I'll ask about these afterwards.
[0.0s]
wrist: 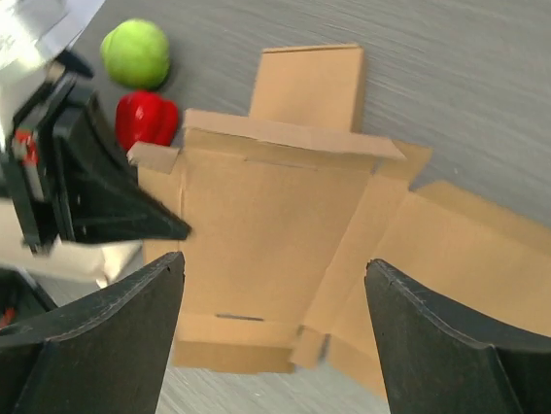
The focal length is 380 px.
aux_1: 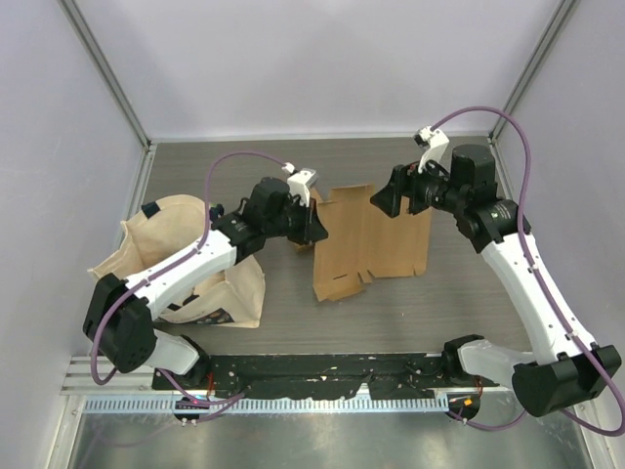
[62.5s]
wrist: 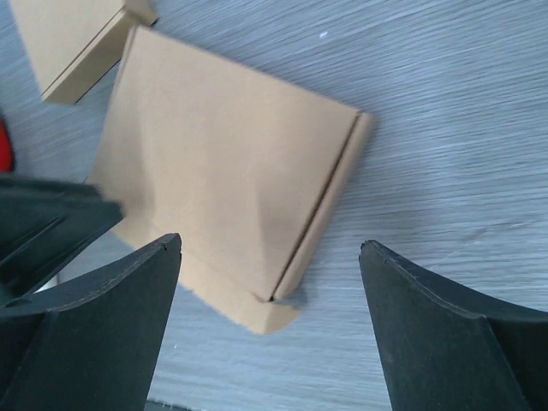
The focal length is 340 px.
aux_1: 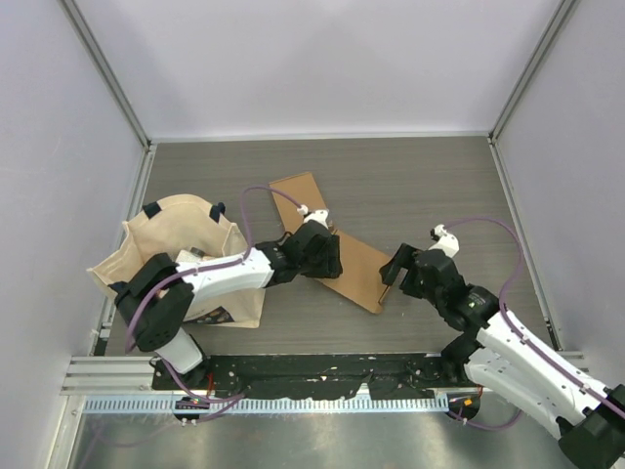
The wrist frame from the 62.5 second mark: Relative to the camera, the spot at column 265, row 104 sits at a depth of 21.2 cm.
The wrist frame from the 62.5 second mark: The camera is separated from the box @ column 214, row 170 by 22.9 cm.
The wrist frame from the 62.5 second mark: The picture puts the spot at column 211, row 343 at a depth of 28.7 cm.
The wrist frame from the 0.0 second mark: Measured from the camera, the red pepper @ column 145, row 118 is 50.8 cm away.
